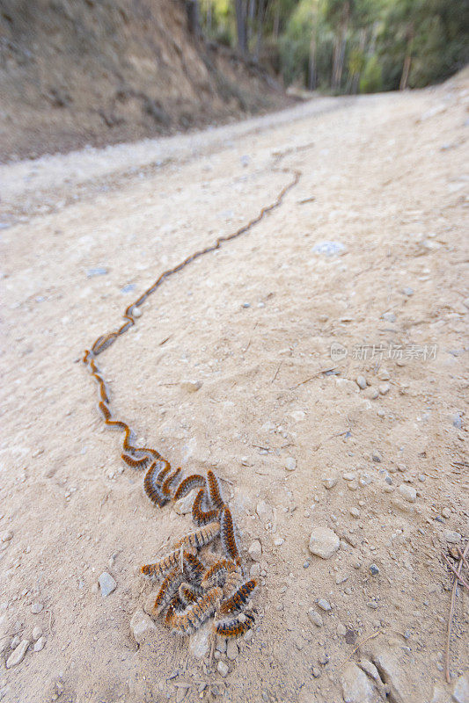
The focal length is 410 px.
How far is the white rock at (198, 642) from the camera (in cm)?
23.9
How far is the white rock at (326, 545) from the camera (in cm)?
26.3
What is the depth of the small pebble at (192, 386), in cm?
38.1
